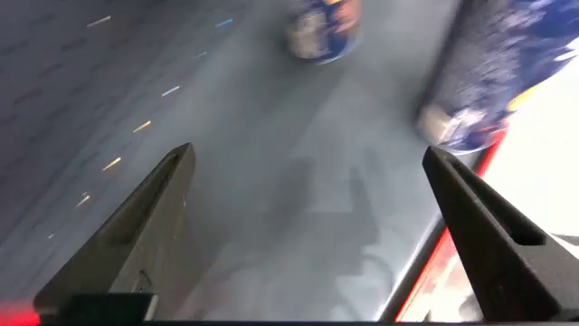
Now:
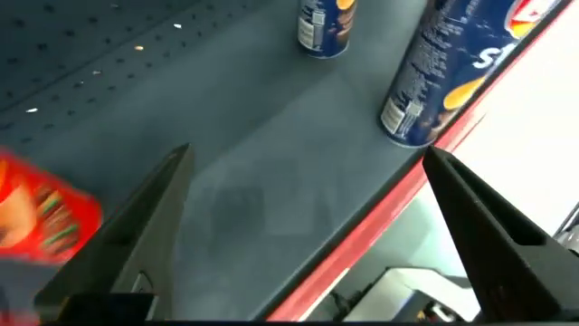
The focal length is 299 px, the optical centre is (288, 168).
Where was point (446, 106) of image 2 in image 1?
[510, 109]
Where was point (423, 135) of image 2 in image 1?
[482, 139]
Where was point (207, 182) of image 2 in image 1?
[238, 252]
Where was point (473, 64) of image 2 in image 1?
[553, 58]
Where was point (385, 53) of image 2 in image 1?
[407, 35]
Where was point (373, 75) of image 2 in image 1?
[398, 69]
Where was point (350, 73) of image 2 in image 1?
[369, 74]
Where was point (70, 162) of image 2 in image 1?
hidden
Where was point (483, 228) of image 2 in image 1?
on the gripper
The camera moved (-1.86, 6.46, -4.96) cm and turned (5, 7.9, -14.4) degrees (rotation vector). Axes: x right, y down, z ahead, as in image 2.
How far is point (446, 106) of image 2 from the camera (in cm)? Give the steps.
Same point in image 1: (510, 109)
Lens distortion: small
With the camera's turn undone = (510, 109) rotated by (-5, -7.9, 14.4) degrees = (455, 186)
Disparity in y = 186 - 106 = 80 px
Pixels from centre = 186 - 168 = 18 px
Depth = (focal length × move down - pixels from centre × move ahead) / disparity = (299 × 6.46 - 18 × (-4.96)) / 80 = (1931.54 - (-89.28)) / 80 = 2020.82 / 80 = 25.3 cm
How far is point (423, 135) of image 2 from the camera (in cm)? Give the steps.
Same point in image 1: (482, 139)
Lens distortion: small
With the camera's turn undone = (482, 139) rotated by (-5, -7.9, 14.4) degrees = (426, 207)
Disparity in y = 207 - 135 = 72 px
Pixels from centre = 207 - 168 = 39 px
Depth = (focal length × move down - pixels from centre × move ahead) / disparity = (299 × 6.46 - 39 × (-4.96)) / 72 = (1931.54 - (-193.44)) / 72 = 2124.98 / 72 = 29.5 cm
